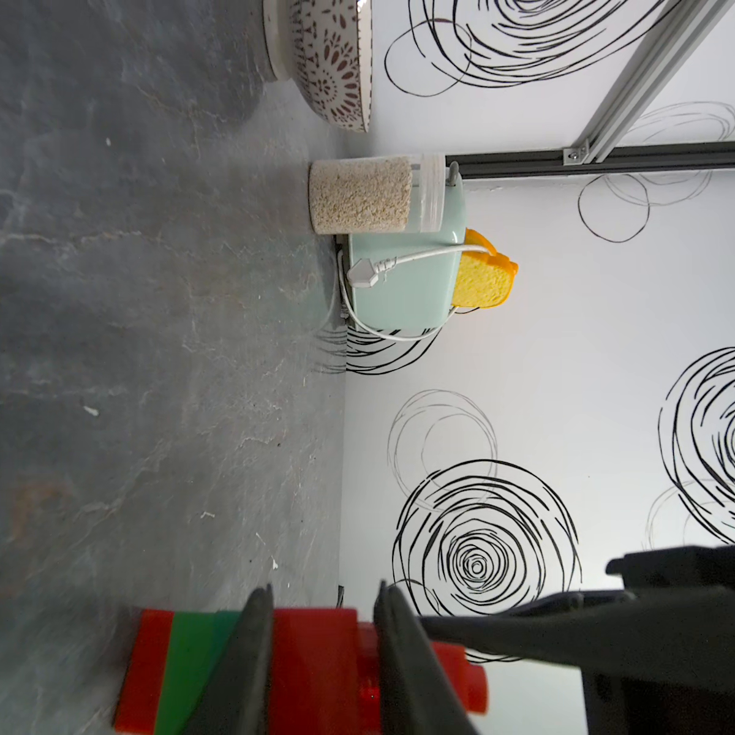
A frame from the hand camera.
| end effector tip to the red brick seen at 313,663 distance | 0.011 m. |
